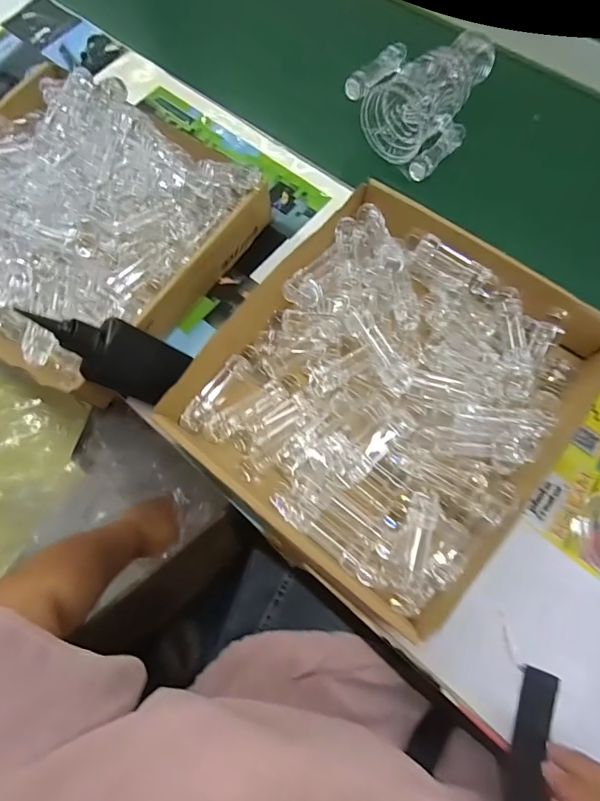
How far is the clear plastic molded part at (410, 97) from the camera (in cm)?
48.6
